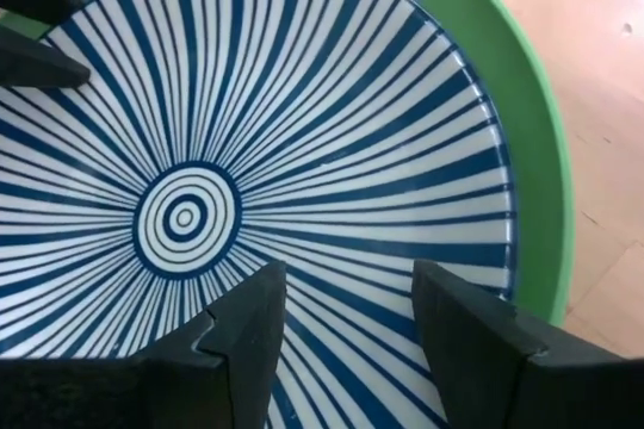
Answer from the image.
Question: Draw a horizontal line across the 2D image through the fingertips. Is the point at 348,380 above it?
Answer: no

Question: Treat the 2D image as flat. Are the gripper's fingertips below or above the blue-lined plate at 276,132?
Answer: below

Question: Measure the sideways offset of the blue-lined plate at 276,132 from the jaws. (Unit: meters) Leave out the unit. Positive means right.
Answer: -0.030

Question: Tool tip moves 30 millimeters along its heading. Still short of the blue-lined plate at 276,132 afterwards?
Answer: yes

